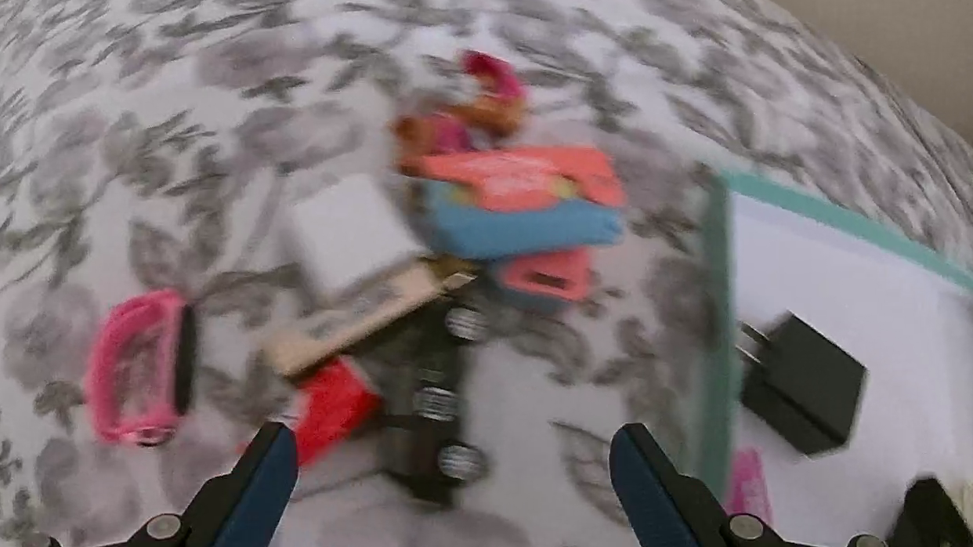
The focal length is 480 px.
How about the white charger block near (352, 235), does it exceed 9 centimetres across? no
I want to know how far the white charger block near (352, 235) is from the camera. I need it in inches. roughly 6.7 inches
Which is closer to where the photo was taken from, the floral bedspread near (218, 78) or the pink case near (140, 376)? the pink case
